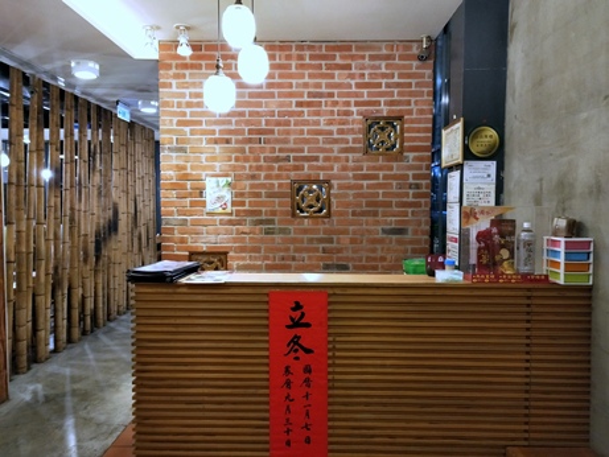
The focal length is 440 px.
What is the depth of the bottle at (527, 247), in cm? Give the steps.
Edges: (525, 221), (525, 273)
Physical size ≈ 26.2 cm
Size in pixels = 273 − 221 = 52 px
Distance = focal length × physical size / size in pixels = 440 × 26.2 / 52 = 221.7 cm
